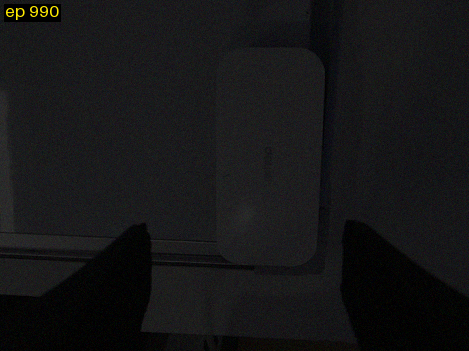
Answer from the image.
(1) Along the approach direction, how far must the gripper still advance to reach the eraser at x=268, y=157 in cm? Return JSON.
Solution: {"estimate_cm": 10.4}
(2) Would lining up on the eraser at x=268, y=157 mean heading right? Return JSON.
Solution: {"estimate": true}
